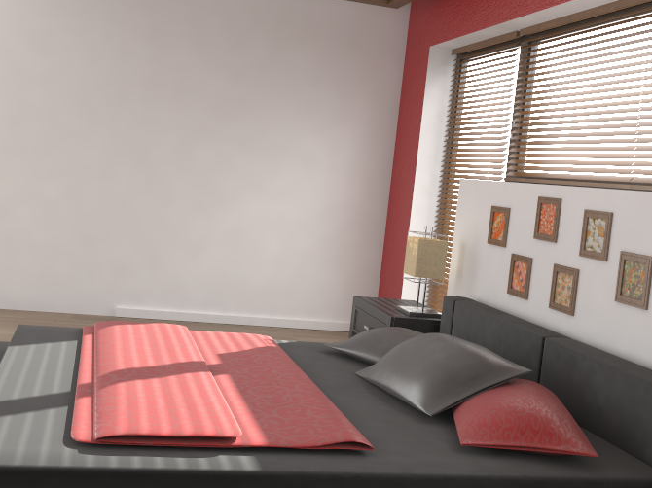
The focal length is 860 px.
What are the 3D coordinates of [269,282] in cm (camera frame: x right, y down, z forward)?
(-41, 28, 629)

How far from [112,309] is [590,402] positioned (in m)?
3.74

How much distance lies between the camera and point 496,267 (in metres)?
4.44

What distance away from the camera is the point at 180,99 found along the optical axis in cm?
599

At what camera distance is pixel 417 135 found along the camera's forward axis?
5974 mm

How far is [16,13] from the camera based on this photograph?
5663 millimetres

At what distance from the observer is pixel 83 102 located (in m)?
5.83

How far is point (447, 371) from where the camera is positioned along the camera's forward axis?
3.14 meters

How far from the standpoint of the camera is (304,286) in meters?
6.36

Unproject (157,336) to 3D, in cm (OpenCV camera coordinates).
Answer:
(-72, 40, 372)

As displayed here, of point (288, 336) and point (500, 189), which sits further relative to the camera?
point (288, 336)

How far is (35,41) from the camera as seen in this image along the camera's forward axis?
571 centimetres

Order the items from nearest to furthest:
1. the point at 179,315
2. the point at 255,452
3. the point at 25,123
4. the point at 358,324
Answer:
the point at 255,452 → the point at 358,324 → the point at 25,123 → the point at 179,315

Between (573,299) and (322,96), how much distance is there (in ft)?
10.1

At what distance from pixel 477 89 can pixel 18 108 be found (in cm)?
305

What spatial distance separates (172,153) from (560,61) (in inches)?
108

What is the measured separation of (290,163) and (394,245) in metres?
0.96

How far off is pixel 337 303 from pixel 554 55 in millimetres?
2558

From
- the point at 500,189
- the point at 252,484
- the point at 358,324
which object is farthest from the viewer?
the point at 358,324

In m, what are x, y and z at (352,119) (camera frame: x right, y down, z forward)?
(0.20, -0.92, 6.33)

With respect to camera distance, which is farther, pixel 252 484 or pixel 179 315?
pixel 179 315

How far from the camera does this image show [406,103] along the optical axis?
6260 mm

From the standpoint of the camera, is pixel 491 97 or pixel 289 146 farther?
pixel 289 146
